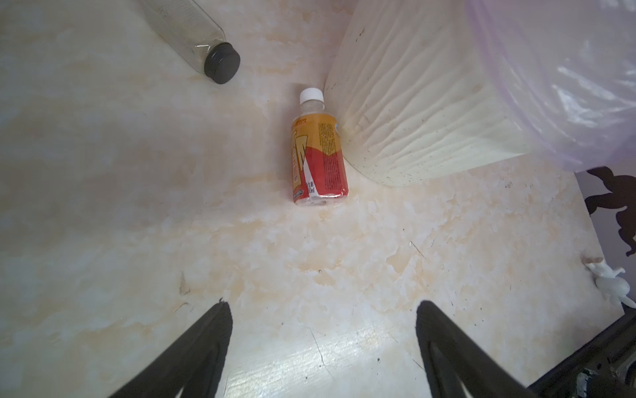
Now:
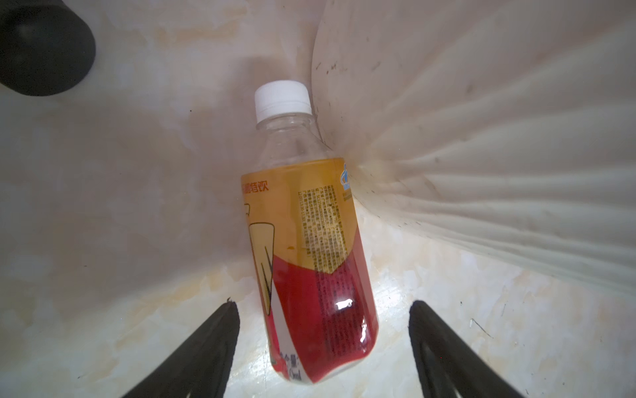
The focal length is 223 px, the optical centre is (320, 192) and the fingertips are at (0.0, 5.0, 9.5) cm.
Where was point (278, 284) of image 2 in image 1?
[308, 156]
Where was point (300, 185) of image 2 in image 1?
[319, 120]
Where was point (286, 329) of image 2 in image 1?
[309, 172]
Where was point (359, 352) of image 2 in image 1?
[339, 190]
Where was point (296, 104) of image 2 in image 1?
[317, 96]
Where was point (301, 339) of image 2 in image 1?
[315, 176]
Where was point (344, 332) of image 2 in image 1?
[333, 180]
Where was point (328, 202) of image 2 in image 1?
[329, 129]
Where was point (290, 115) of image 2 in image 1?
[314, 100]
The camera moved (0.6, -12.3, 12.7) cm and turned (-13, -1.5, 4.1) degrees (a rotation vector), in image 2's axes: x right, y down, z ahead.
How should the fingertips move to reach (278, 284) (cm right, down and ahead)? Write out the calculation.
Same point in image 1: (308, 156)
Lens distortion: small
Without the rotation = (308, 156) rotated by (13, 1.5, -4.1) degrees = (309, 102)
Disparity in y = 102 - 284 = -182 px
Pixels from centre = 102 - 192 = -90 px
Depth = (focal length * move down - pixels from centre * move ahead) / disparity = (223 * (-12.3) - (-90) * 12.7) / (-182) = (-2742.9 - (-1143)) / (-182) = -1599.9 / (-182) = 8.8 cm
Right of the camera ~ -1.6 cm
Down from the camera ~ 3.4 cm
Offset = (right, down, depth) - fingertips = (-1.6, 3.4, 8.8) - (0.0, 5.0, 9.5) = (-1.6, -1.6, -0.7) cm
Between the fingers? maybe
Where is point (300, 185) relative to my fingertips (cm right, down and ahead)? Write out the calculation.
Same point in image 1: (319, 120)
Lens distortion: small, but non-square pixels can throw off triangulation
Depth ~ 9.8 cm
Right of the camera = (x - centre x) * depth / focal length = (300 - 320) * 9.8 / 223 = -0.9 cm
Down from the camera = (y - centre y) * depth / focal length = (185 - 192) * 9.8 / 223 = -0.3 cm
Offset = (right, down, depth) - fingertips = (-0.9, -0.3, 9.8) - (0.0, 5.0, 9.5) = (-0.9, -5.3, 0.3) cm
Between the fingers? no
